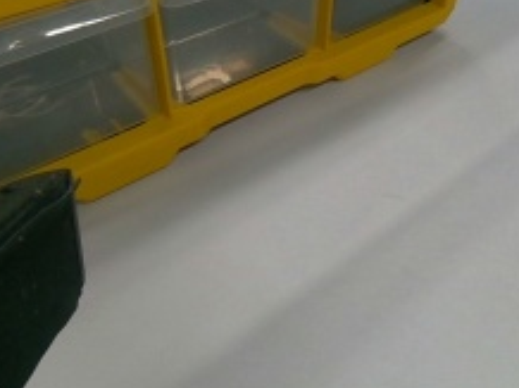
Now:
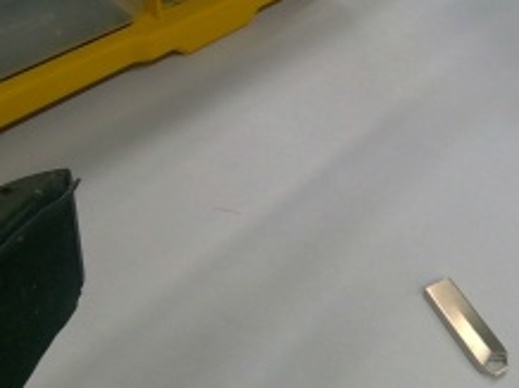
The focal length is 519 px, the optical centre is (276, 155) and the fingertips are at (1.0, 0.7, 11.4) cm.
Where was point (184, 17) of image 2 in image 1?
[344, 51]
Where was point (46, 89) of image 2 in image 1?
[246, 99]
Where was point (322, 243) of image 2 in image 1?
[473, 225]
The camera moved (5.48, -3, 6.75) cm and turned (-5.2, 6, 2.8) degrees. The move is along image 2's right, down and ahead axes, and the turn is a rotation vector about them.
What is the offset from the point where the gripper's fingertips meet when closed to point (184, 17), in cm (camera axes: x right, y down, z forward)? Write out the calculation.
Match in image 1: (344, 51)
Lens distortion: small
Corrected for the turn = (344, 51) rotated by (5.2, -6, -2.8) degrees = (284, 0)
Parallax in x = 284 - 184 = 100 px
Pixels from centre = 284 - 276 = 8 px
Depth = (focal length * move right - pixels from centre * move ahead) / parallax = (519 * 5.48 - 8 * 6.75) / 100 = (2844.12 - 54) / 100 = 2790.12 / 100 = 27.9 cm
Right of the camera = (x - centre x) * depth / focal length = (184 - 276) * 27.9 / 519 = -4.9 cm
Down from the camera = (y - centre y) * depth / focal length = (17 - 155) * 27.9 / 519 = -7.4 cm
From the fingertips = (right, down, depth) - fingertips = (-4.9, -7.4, 27.9) - (1.0, 0.7, 11.4) = (-5.9, -8.1, 16.5) cm
Between the fingers? no
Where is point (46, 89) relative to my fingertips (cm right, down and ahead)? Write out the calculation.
Match in image 1: (246, 99)
Lens distortion: small
Corrected for the turn = (246, 99) rotated by (5.2, -6, -2.8) degrees = (186, 53)
Parallax in x = 186 - 46 = 140 px
Pixels from centre = 186 - 276 = -90 px
Depth = (focal length * move right - pixels from centre * move ahead) / parallax = (519 * 5.48 - (-90) * 6.75) / 140 = (2844.12 - (-607.5)) / 140 = 3451.62 / 140 = 24.7 cm
Right of the camera = (x - centre x) * depth / focal length = (46 - 276) * 24.7 / 519 = -10.9 cm
Down from the camera = (y - centre y) * depth / focal length = (89 - 155) * 24.7 / 519 = -3.1 cm
From the fingertips = (right, down, depth) - fingertips = (-10.9, -3.1, 24.7) - (1.0, 0.7, 11.4) = (-11.9, -3.8, 13.3) cm
Between the fingers? no
